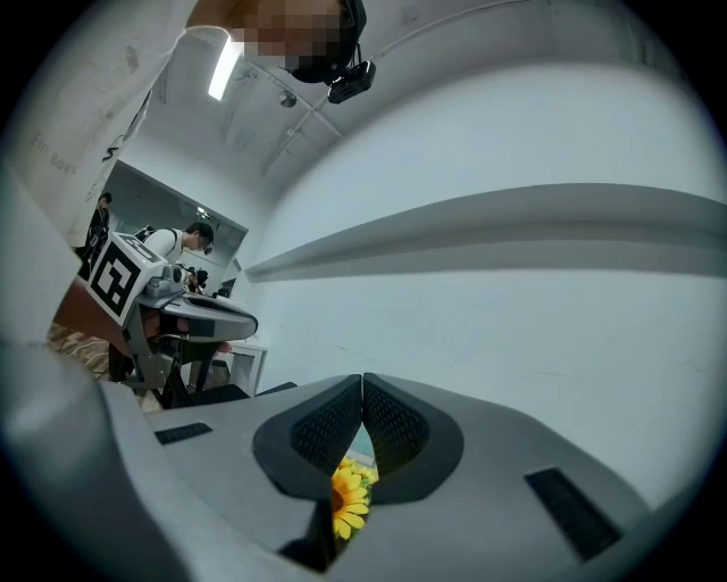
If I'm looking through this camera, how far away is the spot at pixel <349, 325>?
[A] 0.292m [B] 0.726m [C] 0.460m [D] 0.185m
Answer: B
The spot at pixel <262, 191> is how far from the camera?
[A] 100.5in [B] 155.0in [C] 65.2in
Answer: A
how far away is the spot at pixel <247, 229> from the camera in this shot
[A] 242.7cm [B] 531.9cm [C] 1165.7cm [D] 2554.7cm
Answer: A
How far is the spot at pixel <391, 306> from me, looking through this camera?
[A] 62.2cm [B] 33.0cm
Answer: A
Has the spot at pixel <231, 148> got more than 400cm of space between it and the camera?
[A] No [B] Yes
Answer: A
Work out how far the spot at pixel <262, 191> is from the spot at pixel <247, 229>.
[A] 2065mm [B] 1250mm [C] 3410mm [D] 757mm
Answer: D
